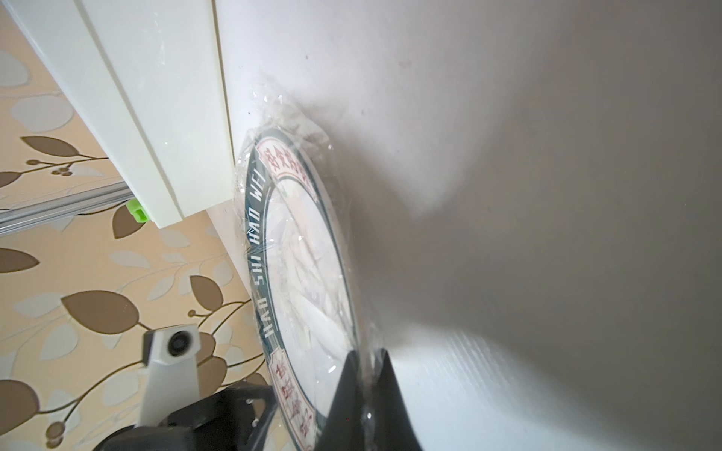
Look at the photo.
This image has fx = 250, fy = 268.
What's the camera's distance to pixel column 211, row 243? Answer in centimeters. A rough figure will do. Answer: Approximately 76 cm.
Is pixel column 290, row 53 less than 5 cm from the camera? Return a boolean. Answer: False
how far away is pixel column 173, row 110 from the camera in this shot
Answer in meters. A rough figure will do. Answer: Approximately 0.17 m.
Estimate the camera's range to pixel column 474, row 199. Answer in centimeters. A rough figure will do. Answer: Approximately 6 cm.
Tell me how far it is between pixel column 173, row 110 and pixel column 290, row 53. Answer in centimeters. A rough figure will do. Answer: Approximately 12 cm.
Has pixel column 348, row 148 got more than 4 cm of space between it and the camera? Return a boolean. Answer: True
